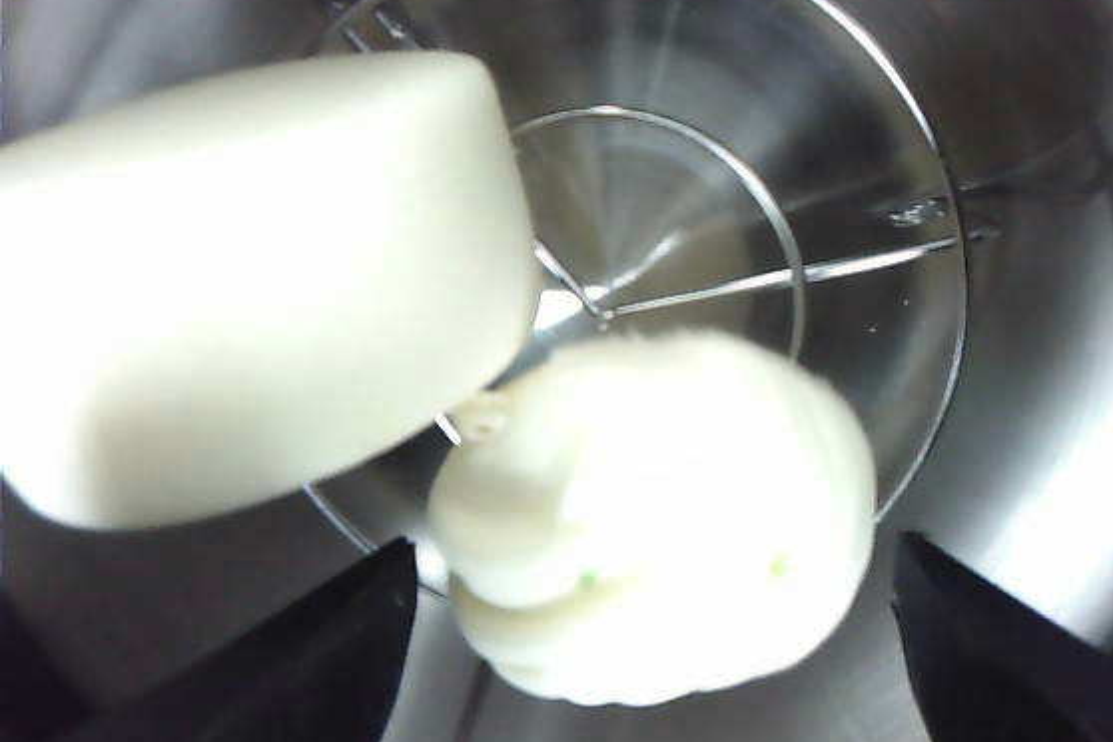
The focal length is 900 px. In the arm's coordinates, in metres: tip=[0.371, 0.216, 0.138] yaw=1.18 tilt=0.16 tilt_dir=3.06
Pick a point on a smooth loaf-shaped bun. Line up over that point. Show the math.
Smooth loaf-shaped bun: pixel (242, 314)
Going straight down, the gripper lands at: (661, 566)
Gap right in the picture ≈ -0.041 m
Gap up in the picture ≈ 0.039 m
Picture right, in the arm's axes = (cos(yaw), sin(yaw)) = (cos(1.18), sin(1.18)) = (0.381, 0.925)
Picture up, in the arm's axes = (-sin(yaw), cos(yaw)) = (-0.925, 0.381)
Move = gap right · picture right + gap up · picture up = -0.041 · (0.381, 0.925) + 0.039 · (-0.925, 0.381) = (-0.052, -0.023) m
Goal = tip + move = (0.371, 0.216) + (-0.052, -0.023) = (0.319, 0.193) m
Distance to move = √((-0.052)² + (-0.023)²) = 0.057 m
Already lined up (within 0.02 m)? 0.057 ≥ 0.02, so no
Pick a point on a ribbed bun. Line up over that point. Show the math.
Ribbed bun: pixel (659, 511)
Going straight down, the gripper lands at: (661, 566)
Gap right in the picture ≈ 0.000 m
Gap up in the picture ≈ 0.011 m
Picture right, in the arm's axes = (cos(yaw), sin(yaw)) = (cos(1.18), sin(1.18)) = (0.381, 0.925)
Picture up, in the arm's axes = (-sin(yaw), cos(yaw)) = (-0.925, 0.381)
Move = gap right · picture right + gap up · picture up = 0.000 · (0.381, 0.925) + 0.011 · (-0.925, 0.381) = (-0.010, 0.004) m
Goal = tip + move = (0.371, 0.216) + (-0.010, 0.004) = (0.361, 0.220) m
Distance to move = √((-0.010)² + 0.004²) = 0.011 m
Already lined up (within 0.02 m)? 0.011 < 0.02, so yes
